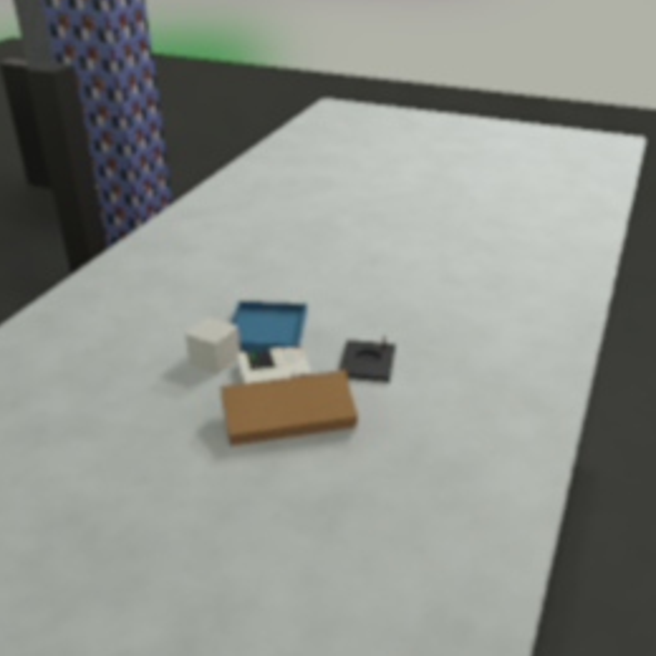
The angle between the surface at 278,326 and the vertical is 89°.
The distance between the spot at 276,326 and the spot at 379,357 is 16.0 centimeters.
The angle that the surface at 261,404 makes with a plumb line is 73°.
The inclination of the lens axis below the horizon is 31°.
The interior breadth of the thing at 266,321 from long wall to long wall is 9.4 centimeters.
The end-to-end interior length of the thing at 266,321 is 10.6 centimeters.
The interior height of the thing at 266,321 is 1.4 centimeters.
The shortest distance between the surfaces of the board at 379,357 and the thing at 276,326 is 5.8 centimeters.
